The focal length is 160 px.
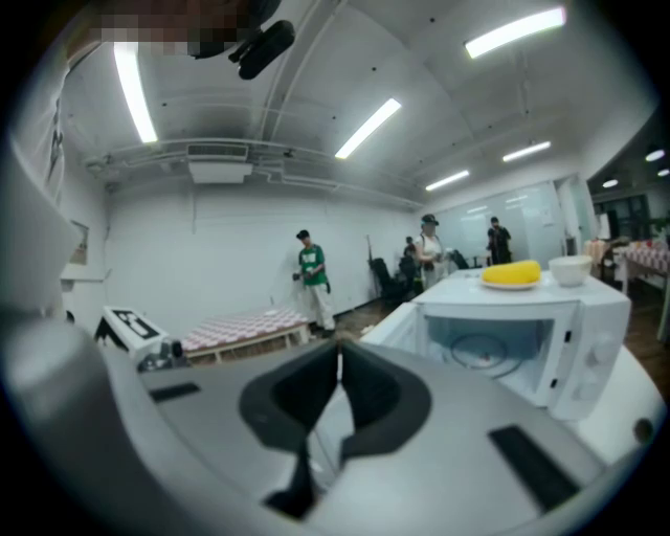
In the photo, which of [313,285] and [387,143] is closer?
[313,285]

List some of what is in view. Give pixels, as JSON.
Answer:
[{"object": "microwave", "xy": [522, 325]}]

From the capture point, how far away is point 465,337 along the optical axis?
427mm

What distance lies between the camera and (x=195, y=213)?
85.07 inches

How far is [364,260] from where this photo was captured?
3.945m

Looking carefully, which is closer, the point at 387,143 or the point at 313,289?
the point at 313,289

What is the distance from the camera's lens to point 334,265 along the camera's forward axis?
347.5 cm

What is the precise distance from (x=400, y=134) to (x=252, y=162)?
3114 mm

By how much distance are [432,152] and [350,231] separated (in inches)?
128.43

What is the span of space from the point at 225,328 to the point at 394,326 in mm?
1426

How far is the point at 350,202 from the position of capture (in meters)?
3.945

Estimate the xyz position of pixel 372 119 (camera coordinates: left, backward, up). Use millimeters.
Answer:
(-426, -1541, 1789)

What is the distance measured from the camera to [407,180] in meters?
4.090

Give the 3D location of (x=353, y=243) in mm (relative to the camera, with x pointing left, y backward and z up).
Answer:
(-377, -3821, 493)

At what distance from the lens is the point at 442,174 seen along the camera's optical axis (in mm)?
4104

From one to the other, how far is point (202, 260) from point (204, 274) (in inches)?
9.90

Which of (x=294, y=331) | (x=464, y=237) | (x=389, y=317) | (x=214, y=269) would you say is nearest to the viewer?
(x=389, y=317)

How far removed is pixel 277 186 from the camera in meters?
3.013
